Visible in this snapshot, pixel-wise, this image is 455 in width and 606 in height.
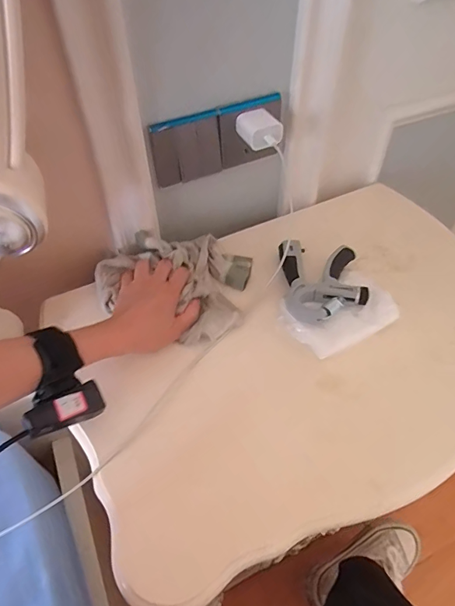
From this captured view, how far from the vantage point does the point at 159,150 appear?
512mm

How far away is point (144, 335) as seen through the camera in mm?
466

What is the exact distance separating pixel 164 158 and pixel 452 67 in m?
0.459

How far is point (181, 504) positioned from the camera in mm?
398

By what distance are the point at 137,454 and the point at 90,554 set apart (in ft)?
0.846

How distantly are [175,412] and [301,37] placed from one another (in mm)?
453

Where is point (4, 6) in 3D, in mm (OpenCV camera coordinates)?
(-148, -198, 282)

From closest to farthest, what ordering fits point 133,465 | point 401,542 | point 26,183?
1. point 26,183
2. point 133,465
3. point 401,542

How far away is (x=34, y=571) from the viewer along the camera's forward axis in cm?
44.3

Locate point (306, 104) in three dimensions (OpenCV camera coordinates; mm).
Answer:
(104, -261, 556)

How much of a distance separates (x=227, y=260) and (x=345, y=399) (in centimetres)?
24.1

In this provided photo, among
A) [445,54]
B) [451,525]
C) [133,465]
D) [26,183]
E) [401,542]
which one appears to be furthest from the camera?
[451,525]

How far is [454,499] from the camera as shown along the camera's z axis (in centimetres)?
97.8

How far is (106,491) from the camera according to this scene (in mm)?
401

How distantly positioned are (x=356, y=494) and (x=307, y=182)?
1.448 feet

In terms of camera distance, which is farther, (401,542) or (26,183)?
(401,542)

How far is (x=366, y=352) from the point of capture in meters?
0.482

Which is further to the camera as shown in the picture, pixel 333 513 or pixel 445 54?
pixel 445 54

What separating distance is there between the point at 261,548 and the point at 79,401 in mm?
208

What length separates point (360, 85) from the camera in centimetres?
56.2

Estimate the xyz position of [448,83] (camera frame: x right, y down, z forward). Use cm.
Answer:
(33.8, -33.6, 64.7)

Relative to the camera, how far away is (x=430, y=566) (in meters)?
0.891

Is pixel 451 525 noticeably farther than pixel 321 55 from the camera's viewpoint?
Yes
